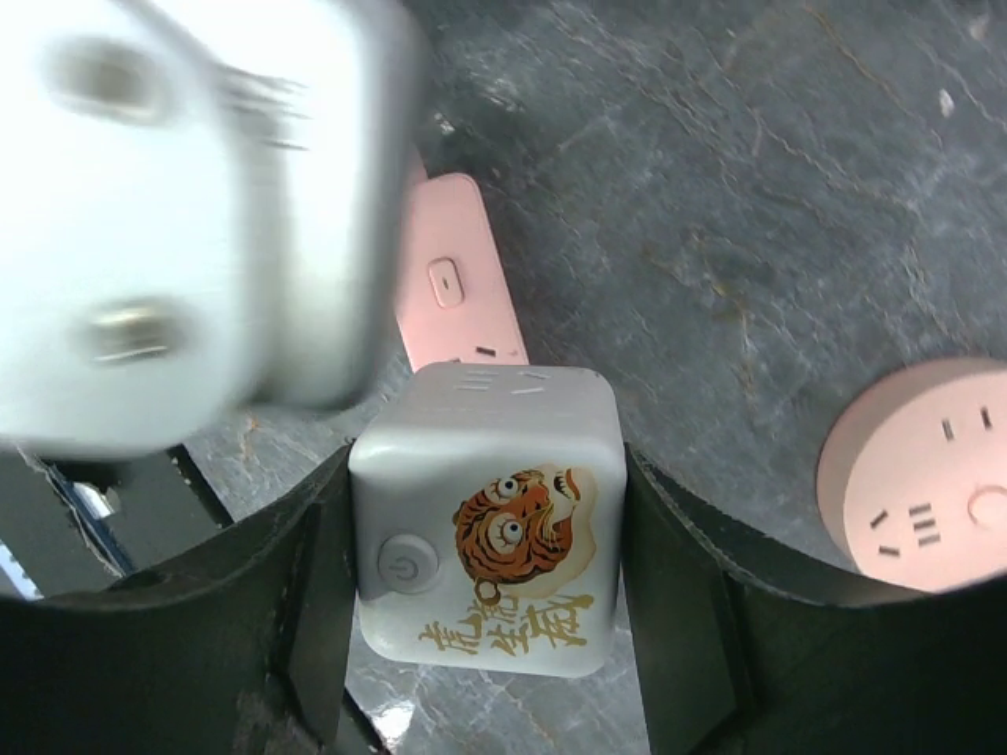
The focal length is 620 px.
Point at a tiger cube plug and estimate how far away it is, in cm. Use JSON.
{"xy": [488, 478], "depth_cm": 12.1}
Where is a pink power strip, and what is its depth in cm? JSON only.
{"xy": [457, 310], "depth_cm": 23.5}
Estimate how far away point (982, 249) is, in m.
0.229
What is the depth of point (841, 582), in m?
0.072
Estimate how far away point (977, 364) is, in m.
0.224
